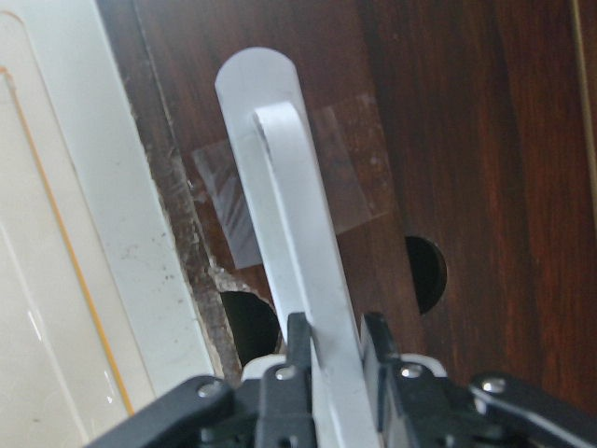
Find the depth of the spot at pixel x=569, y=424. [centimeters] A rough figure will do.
9
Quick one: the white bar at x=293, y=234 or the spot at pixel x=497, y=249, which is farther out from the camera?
spot at pixel x=497, y=249
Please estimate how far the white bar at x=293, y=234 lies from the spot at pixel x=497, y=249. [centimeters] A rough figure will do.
11
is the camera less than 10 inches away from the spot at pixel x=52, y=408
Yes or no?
yes
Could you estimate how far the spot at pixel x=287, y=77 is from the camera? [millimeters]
158
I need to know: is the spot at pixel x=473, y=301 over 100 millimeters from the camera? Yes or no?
yes
